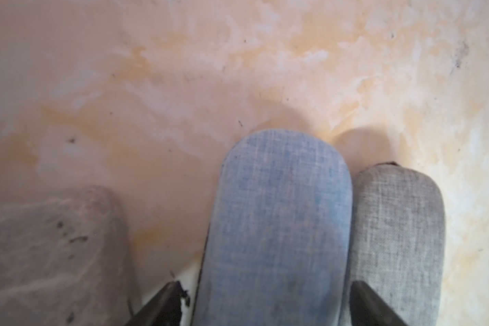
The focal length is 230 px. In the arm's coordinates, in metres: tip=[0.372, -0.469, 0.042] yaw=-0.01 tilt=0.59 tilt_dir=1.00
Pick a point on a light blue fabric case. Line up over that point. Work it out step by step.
Light blue fabric case: pixel (273, 231)
Spot straight below the gripper: (263, 294)
Gap right in the image ≈ 0.002 m
Gap up in the image ≈ 0.026 m
Image right, in the arm's axes = (cos(yaw), sin(yaw)) = (cos(-0.01), sin(-0.01)) = (1.000, -0.010)
Image up, in the arm's axes = (-sin(yaw), cos(yaw)) = (0.010, 1.000)
Move = gap right * image right + gap up * image up = 0.002 * (1.000, -0.010) + 0.026 * (0.010, 1.000) = (0.002, 0.026) m
New position = tip + move = (0.372, -0.469) + (0.002, 0.026) = (0.374, -0.443) m
Distance to move = sqrt(0.002^2 + 0.026^2) = 0.026 m
Lined up before the move (within 0.02 m)? 0.026 >= 0.02, so no
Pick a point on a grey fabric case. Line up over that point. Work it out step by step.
Grey fabric case: pixel (398, 231)
Spot straight below the gripper: (263, 294)
Gap right in the image ≈ 0.065 m
Gap up in the image ≈ 0.021 m
Image right, in the arm's axes = (cos(yaw), sin(yaw)) = (cos(-0.01), sin(-0.01)) = (1.000, -0.010)
Image up, in the arm's axes = (-sin(yaw), cos(yaw)) = (0.010, 1.000)
Move = gap right * image right + gap up * image up = 0.065 * (1.000, -0.010) + 0.021 * (0.010, 1.000) = (0.065, 0.020) m
New position = tip + move = (0.372, -0.469) + (0.065, 0.020) = (0.437, -0.449) m
Distance to move = sqrt(0.065^2 + 0.020^2) = 0.068 m
Lined up before the move (within 0.02 m)? 0.068 >= 0.02, so no
